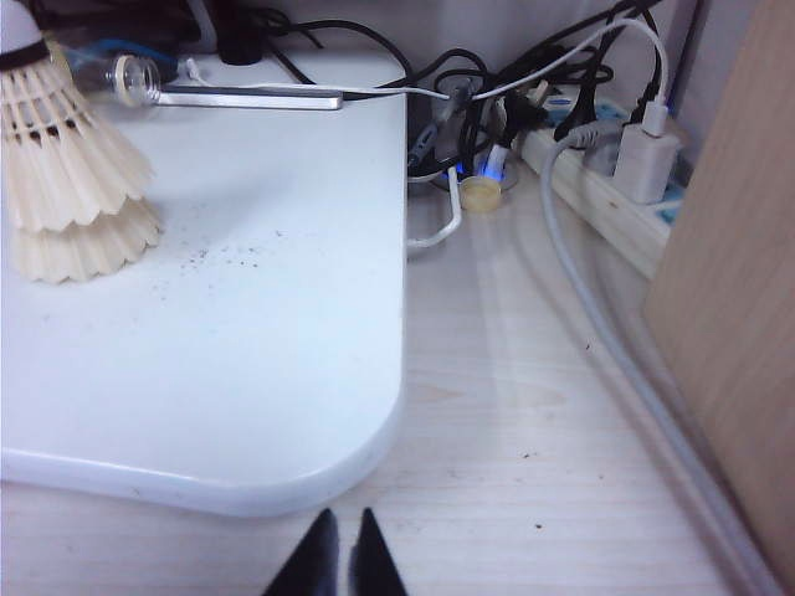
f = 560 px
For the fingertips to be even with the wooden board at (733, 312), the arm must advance 5 in.
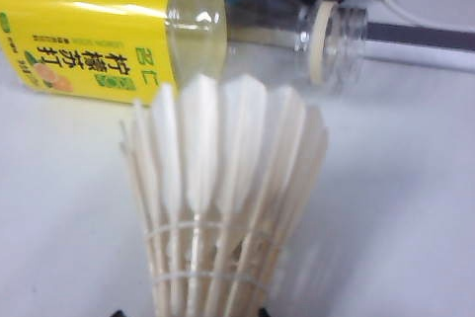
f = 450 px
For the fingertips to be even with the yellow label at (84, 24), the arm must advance 4 in.
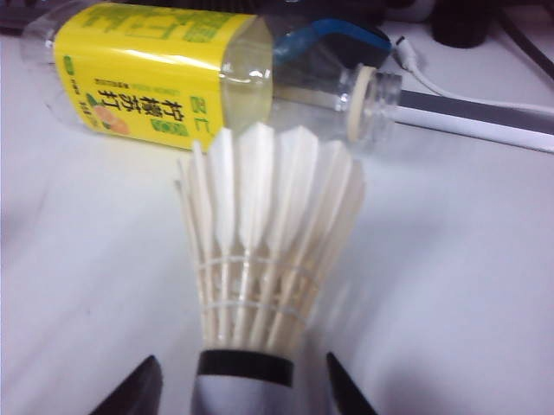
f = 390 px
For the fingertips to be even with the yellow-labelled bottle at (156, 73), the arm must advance 4 in.
